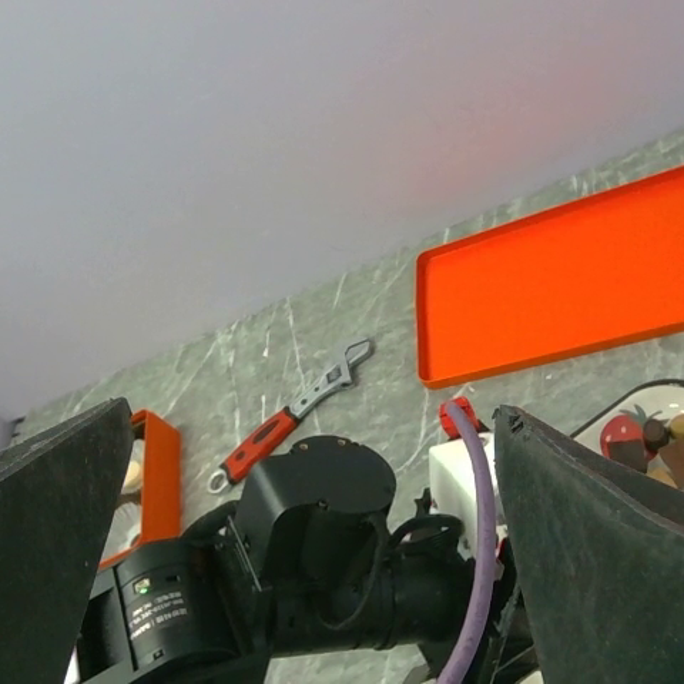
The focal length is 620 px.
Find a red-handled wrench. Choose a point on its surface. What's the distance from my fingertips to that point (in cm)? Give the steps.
Where the fingertips would meet: at (306, 417), depth ≈ 14.9 cm
Red-handled wrench: at (355, 352), depth ≈ 73.7 cm
Forward = object depth - fingertip depth = 73.7 - 14.9 = 58.8 cm
Right of the fingertips ≈ 3.5 cm
Down from the fingertips ≈ -0.3 cm
Straight-line distance = √(forward² + right² + down²) = √(58.8² + 3.5² + (-0.3)²) = 58.9 cm
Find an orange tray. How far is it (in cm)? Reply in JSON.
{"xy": [619, 270], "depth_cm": 62.6}
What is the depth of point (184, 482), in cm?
76.1
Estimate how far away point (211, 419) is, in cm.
80.6
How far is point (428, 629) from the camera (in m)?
0.34
